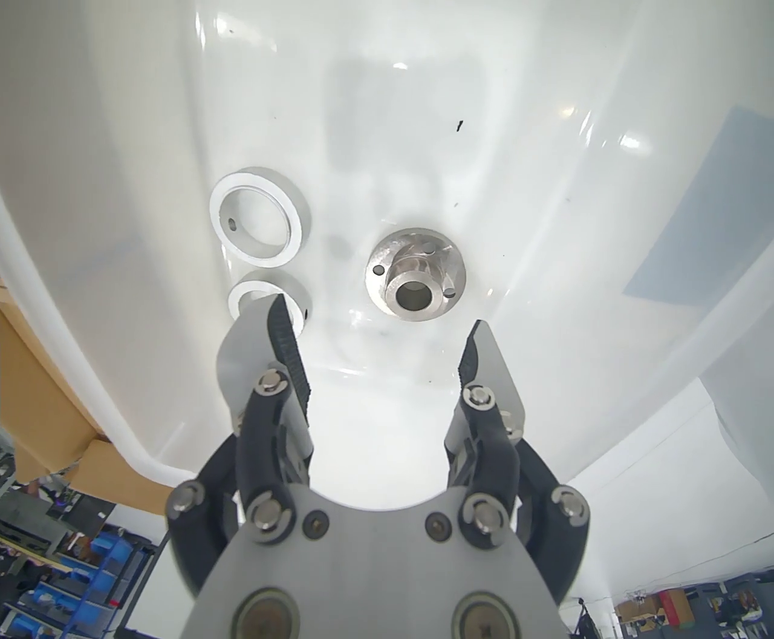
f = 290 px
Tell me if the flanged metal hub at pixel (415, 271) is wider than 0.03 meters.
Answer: Yes
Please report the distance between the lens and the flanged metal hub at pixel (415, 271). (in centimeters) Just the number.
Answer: 14.2
